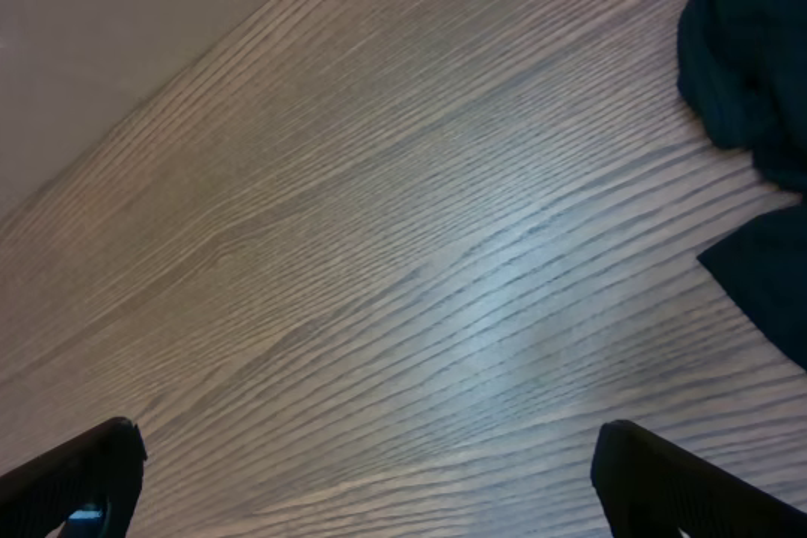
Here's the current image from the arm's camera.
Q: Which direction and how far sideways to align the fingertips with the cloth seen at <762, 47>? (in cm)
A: 19.8 centimetres right, roughly.
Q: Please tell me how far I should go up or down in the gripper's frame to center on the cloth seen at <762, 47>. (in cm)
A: Estimate: 7.2 centimetres up.
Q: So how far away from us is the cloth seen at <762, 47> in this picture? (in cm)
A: I'd say 24.2 centimetres.
